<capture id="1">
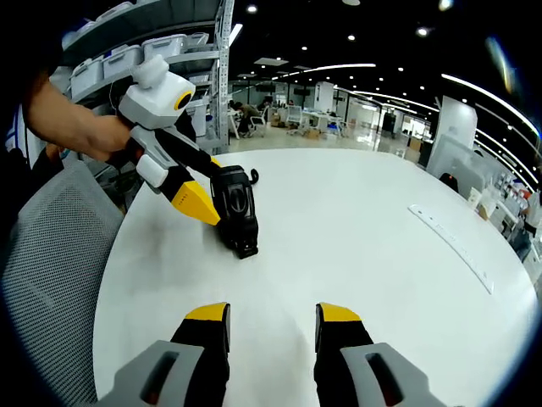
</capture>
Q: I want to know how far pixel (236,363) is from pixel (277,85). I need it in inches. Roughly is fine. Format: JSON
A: {"estimate_in": 238}
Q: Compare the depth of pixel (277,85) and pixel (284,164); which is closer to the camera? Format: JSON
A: {"estimate": "pixel (284,164)"}
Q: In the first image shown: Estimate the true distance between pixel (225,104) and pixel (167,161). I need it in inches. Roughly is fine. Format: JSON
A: {"estimate_in": 34}
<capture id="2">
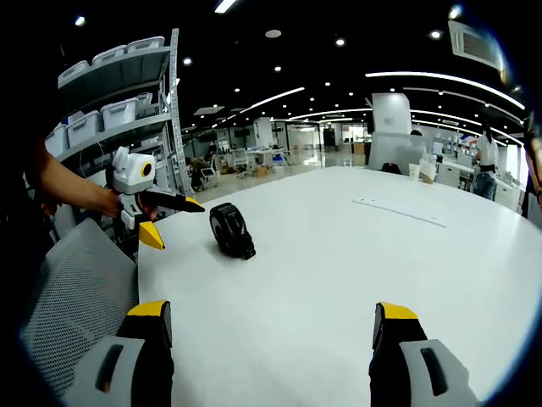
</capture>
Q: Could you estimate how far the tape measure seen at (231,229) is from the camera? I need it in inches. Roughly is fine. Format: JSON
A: {"estimate_in": 12}
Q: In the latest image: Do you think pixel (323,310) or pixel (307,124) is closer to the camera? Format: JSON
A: {"estimate": "pixel (323,310)"}
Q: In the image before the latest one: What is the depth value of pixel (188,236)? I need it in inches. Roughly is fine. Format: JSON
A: {"estimate_in": 9}
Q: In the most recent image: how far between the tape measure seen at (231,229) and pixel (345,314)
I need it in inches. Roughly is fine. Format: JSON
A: {"estimate_in": 9}
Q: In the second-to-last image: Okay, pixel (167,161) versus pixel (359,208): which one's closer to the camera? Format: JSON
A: {"estimate": "pixel (167,161)"}
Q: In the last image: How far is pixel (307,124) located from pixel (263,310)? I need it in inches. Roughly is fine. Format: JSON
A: {"estimate_in": 219}
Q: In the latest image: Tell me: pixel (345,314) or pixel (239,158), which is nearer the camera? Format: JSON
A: {"estimate": "pixel (345,314)"}
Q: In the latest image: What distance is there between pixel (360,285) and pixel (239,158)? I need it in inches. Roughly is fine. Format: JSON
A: {"estimate_in": 191}
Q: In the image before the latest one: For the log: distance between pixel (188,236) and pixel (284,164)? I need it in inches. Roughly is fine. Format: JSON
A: {"estimate_in": 13}
